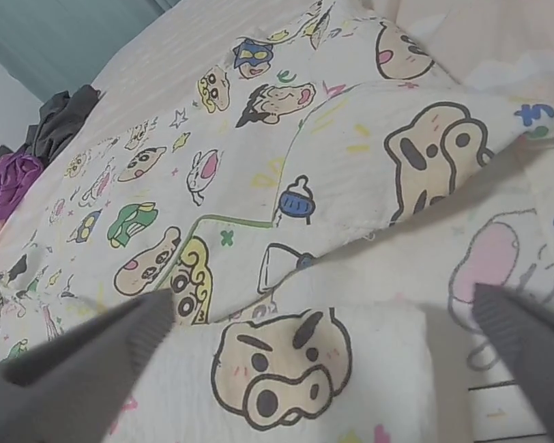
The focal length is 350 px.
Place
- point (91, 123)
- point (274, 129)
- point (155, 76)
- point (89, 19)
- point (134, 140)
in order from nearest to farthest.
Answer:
point (274, 129)
point (134, 140)
point (155, 76)
point (91, 123)
point (89, 19)

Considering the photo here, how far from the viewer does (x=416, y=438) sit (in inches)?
3.30

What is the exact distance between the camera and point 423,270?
4.70 inches

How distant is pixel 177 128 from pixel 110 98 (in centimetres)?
53.0

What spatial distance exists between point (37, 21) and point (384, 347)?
100.85 inches

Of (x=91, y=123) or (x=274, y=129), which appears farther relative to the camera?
(x=91, y=123)

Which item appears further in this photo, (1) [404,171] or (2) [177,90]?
(2) [177,90]

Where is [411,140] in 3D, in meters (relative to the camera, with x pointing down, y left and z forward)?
(-0.027, -0.047, 0.115)

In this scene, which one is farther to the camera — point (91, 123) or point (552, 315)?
point (91, 123)

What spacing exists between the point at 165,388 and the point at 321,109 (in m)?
0.130

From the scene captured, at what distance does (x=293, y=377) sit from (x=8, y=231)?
31.02 inches

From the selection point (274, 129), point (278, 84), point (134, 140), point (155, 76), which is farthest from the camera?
point (155, 76)

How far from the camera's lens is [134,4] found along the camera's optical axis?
5.169 feet

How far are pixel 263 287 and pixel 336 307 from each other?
0.039 metres

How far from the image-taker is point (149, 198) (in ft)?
0.939

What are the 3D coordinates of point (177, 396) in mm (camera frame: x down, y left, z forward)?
(65, 36, 128)

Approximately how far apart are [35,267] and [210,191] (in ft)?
0.952

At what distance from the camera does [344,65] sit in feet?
0.529

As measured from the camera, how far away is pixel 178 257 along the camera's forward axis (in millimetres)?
180

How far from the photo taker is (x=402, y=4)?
0.654 feet

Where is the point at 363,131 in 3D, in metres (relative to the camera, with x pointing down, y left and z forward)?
(-0.033, -0.033, 0.128)

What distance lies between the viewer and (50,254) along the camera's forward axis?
0.376 m

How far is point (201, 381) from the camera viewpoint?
0.414ft
